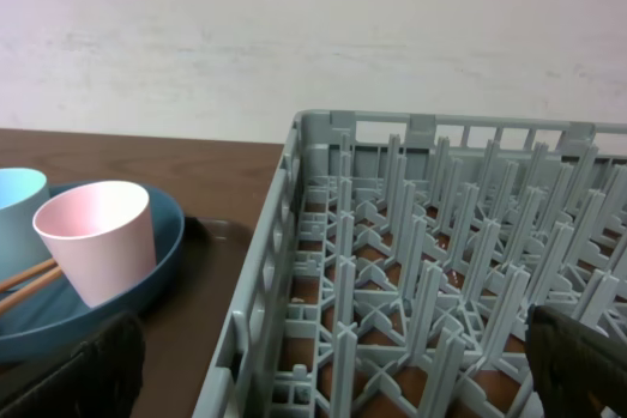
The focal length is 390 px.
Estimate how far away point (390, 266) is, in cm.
37.2
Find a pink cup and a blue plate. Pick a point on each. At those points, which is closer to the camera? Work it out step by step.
Pink cup: pixel (107, 246), depth ≈ 26.1 cm
Blue plate: pixel (11, 340), depth ≈ 23.3 cm
Depths: 23.3 < 26.1
Answer: blue plate
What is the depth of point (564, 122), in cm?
42.6
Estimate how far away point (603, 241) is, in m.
0.411
